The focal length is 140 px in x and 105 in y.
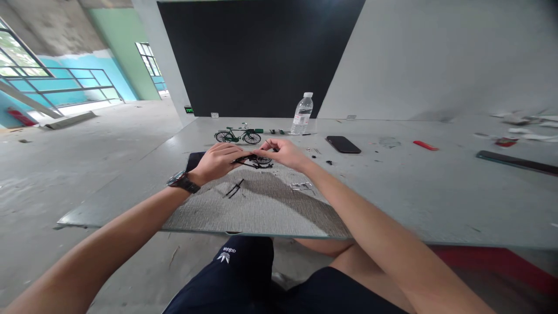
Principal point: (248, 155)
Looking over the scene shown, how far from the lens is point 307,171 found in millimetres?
279

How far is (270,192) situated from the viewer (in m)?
0.332

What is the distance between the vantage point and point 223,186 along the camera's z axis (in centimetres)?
35.0

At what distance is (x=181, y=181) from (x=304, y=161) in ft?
0.842

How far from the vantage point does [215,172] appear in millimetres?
286

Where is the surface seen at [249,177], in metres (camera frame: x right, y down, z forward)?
(0.002, 0.083, 0.380)

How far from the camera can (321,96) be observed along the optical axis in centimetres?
79.4

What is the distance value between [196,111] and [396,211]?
40.10 inches

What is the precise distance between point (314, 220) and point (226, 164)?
9.08 inches

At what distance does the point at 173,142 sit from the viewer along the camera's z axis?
1.890 ft

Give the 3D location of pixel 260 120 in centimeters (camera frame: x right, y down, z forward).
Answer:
(6.6, -26.8, 79.2)

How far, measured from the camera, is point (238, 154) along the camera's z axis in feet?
0.974

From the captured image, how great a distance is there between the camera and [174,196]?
0.837 ft

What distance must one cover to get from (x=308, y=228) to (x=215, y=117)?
0.883 m

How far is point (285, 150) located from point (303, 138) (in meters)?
0.352

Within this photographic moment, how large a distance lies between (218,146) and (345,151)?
468 millimetres

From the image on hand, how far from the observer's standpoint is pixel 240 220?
26.9 cm

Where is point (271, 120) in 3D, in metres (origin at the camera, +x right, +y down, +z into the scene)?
(0.132, -0.255, 0.771)
